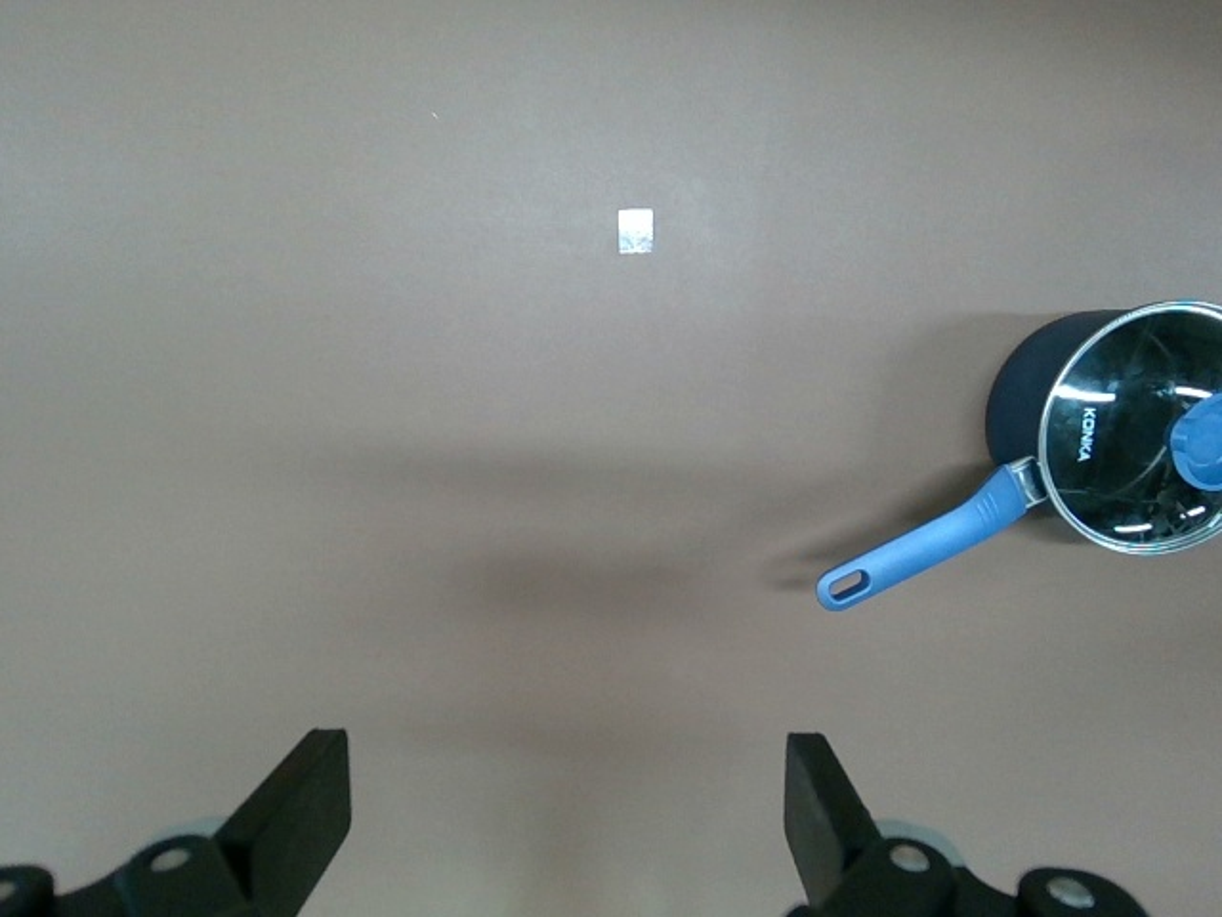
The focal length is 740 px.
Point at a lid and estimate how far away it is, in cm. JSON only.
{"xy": [1148, 373], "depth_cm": 48.0}
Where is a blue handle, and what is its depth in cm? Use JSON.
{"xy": [999, 505], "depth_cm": 50.0}
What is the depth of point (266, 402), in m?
0.552
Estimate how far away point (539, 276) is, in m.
0.543
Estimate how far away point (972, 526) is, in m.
0.494
